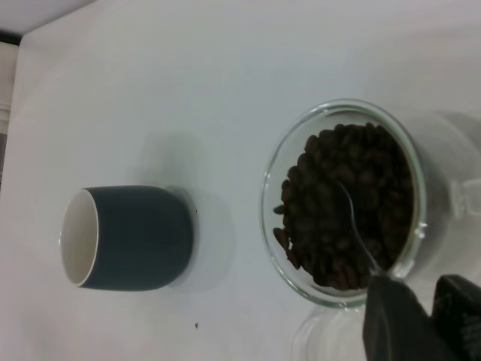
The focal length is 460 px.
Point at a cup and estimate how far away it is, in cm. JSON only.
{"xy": [128, 236], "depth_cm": 35.5}
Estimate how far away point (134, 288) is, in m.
0.385
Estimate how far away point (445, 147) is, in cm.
23.9
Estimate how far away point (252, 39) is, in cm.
36.3
